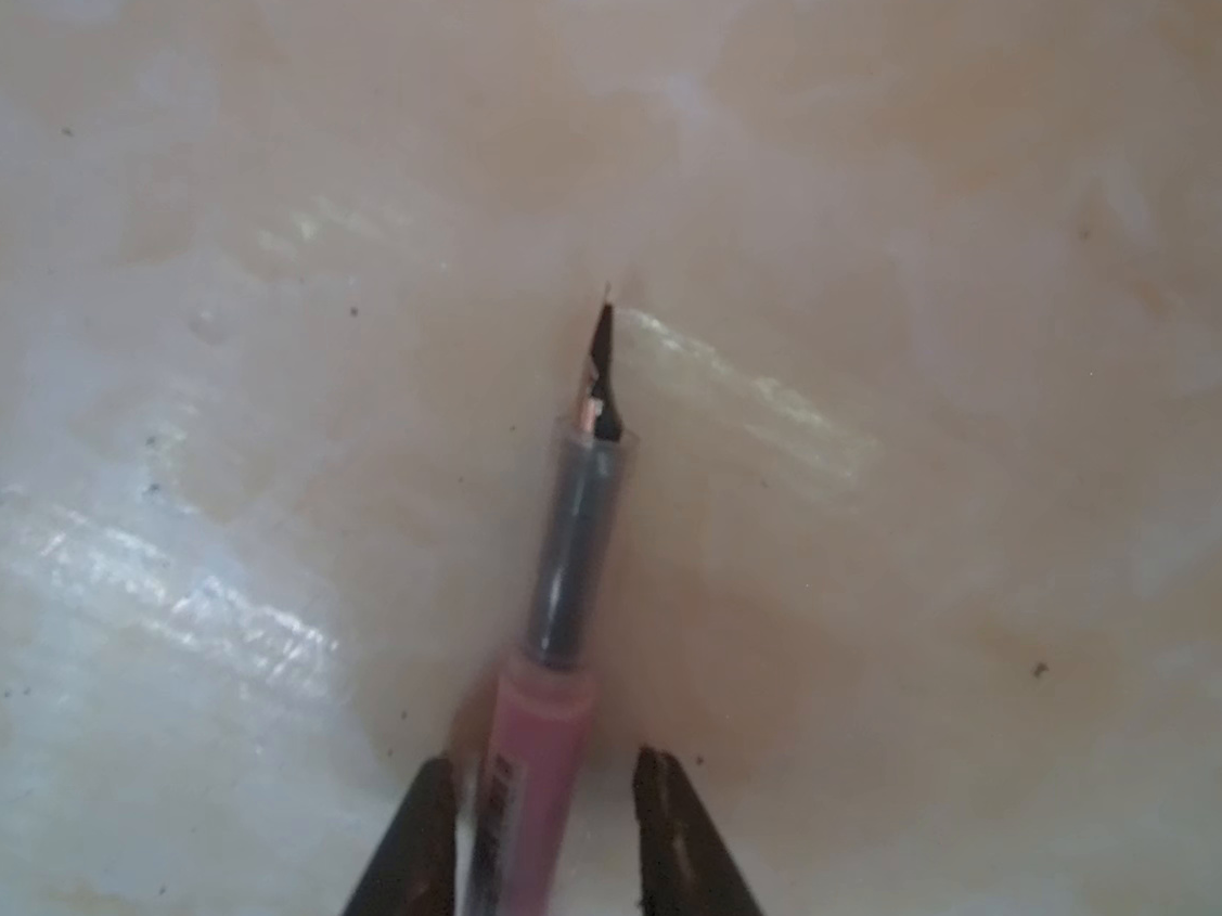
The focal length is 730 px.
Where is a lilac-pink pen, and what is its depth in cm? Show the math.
Location: (545, 684)
Opposite edges: (499, 676), (594, 695)
Span in pixels = sqrt((594 - 499)^2 + (695 - 676)^2) = 97 px
Real span ≈ 1.2 cm
Distance from the camera = focal length * real span / span in pixels = 730 * 1.2 / 97 = 9.0 cm
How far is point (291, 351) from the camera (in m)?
0.09
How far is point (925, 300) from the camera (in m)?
0.09
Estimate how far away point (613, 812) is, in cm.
10.1
